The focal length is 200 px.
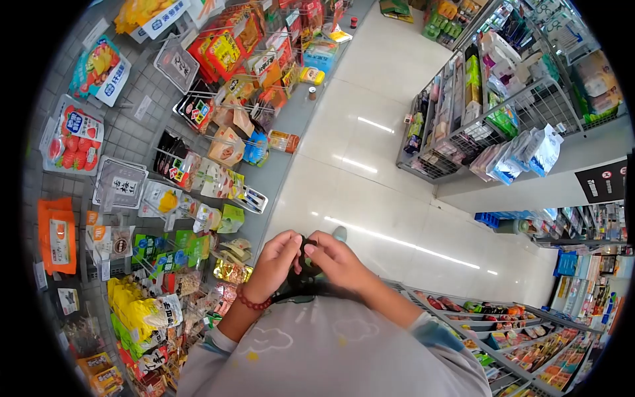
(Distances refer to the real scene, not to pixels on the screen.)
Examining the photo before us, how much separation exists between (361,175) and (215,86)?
1.155m

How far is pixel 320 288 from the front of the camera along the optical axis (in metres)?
0.388

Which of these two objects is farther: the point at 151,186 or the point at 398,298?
the point at 151,186

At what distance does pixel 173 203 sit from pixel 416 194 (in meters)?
1.614

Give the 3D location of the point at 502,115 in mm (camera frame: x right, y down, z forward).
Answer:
(734, -360, 588)

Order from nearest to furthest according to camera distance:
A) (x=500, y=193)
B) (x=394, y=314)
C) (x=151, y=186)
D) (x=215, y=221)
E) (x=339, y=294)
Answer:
1. (x=394, y=314)
2. (x=339, y=294)
3. (x=151, y=186)
4. (x=215, y=221)
5. (x=500, y=193)

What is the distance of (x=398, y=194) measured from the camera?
154.9 centimetres

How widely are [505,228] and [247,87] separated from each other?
2555 millimetres

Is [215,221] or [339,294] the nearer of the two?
[339,294]

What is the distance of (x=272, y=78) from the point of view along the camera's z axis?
94.3cm

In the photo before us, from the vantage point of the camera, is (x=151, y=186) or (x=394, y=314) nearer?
(x=394, y=314)

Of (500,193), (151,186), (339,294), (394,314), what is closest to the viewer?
(394,314)

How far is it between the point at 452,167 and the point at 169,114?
1647 mm

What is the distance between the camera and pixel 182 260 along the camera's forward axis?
629 millimetres

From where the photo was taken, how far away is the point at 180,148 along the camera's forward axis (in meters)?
0.570

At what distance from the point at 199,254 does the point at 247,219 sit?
550 millimetres

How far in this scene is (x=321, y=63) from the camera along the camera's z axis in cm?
142.8

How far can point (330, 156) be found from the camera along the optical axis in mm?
1502

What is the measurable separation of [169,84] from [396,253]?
1.785m

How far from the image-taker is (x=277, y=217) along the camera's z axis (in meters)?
1.437

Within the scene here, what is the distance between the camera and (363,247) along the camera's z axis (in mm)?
1517

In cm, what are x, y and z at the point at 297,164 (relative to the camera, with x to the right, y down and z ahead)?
(-25.8, -25.9, 147.5)

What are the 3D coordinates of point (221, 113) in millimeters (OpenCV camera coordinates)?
(-544, -420, 826)
